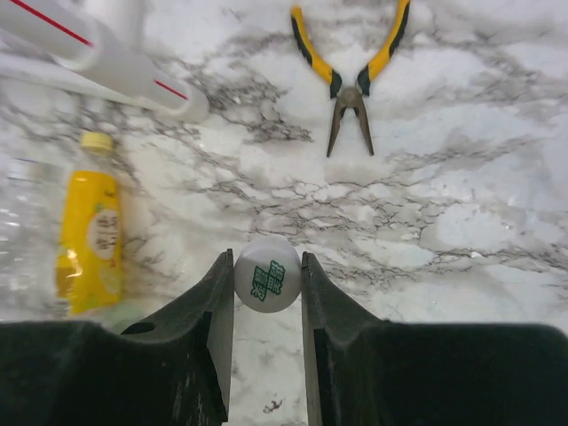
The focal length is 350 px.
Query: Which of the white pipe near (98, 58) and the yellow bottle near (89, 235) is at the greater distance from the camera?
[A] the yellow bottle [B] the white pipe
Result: [A]
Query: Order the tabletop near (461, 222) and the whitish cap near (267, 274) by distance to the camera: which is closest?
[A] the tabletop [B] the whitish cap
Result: [B]
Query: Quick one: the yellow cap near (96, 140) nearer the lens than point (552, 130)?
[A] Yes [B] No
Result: [B]
